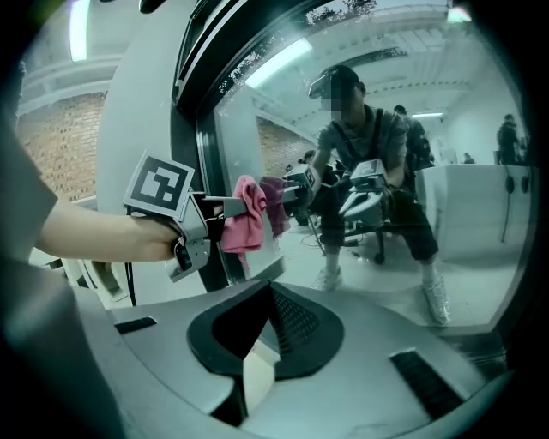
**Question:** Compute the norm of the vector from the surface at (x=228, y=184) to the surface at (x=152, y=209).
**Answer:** The distance separating the surface at (x=228, y=184) and the surface at (x=152, y=209) is roughly 43.0 cm.

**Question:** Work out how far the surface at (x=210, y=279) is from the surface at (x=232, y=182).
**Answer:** The distance separating the surface at (x=210, y=279) and the surface at (x=232, y=182) is roughly 40.3 cm.

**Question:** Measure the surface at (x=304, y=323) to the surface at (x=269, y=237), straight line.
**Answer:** The segment joining the surface at (x=304, y=323) and the surface at (x=269, y=237) has a length of 63.5 cm.

